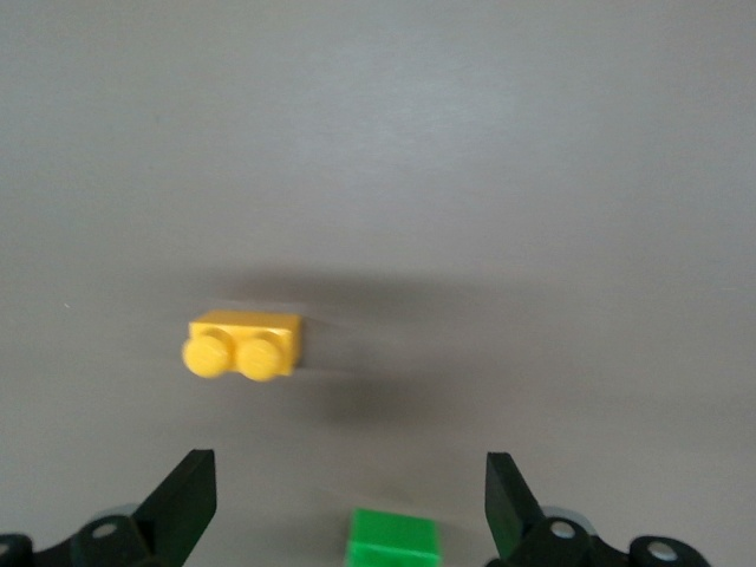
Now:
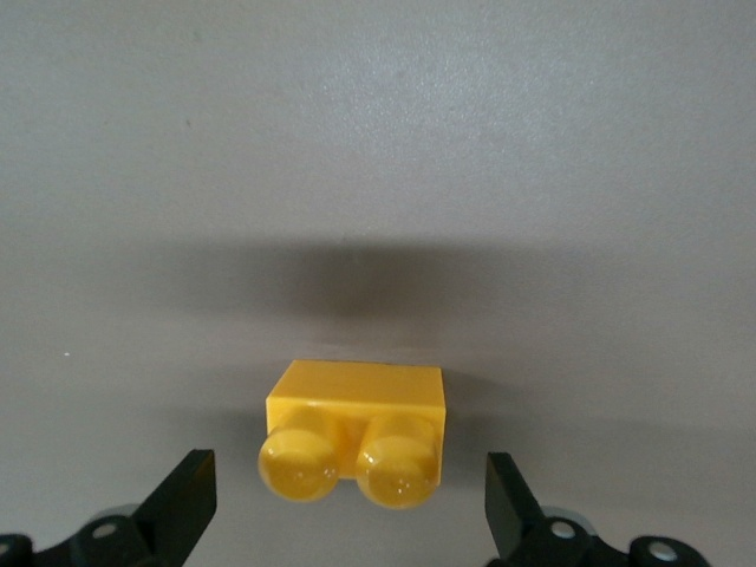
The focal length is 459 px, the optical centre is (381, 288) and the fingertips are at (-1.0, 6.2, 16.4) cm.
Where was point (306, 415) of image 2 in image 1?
[212, 331]
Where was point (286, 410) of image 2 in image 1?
[201, 328]
